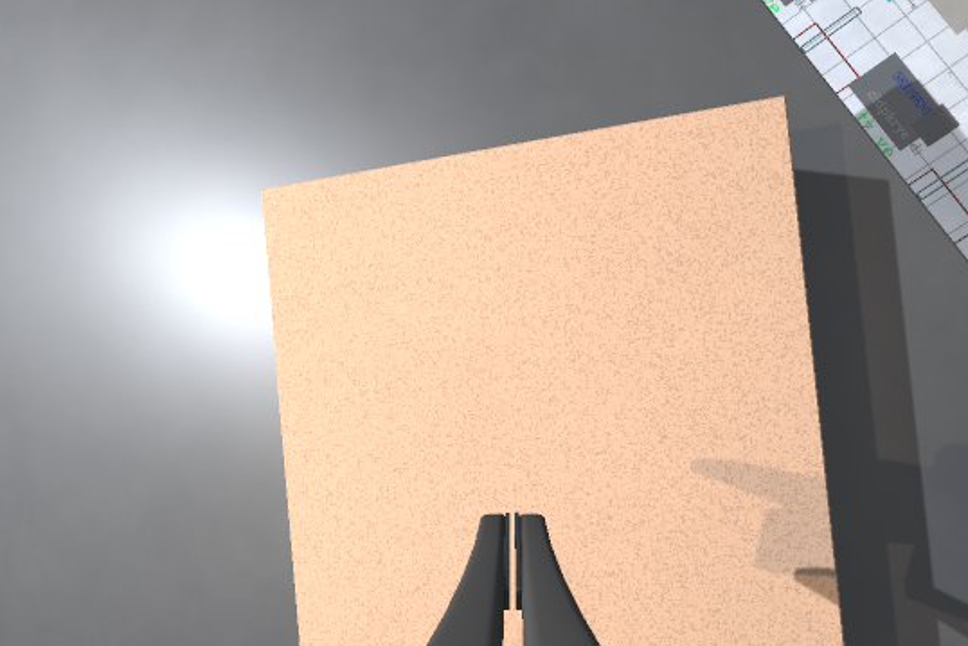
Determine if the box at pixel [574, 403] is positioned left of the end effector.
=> Nope.
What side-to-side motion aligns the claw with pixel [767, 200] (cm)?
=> 8.5 right
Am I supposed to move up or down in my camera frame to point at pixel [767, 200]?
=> up
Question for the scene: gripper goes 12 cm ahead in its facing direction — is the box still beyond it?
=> Nope.
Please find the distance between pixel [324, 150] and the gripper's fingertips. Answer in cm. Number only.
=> 23.3
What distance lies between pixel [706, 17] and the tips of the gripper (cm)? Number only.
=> 24.3
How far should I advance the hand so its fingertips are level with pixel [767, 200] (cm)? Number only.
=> 8.7
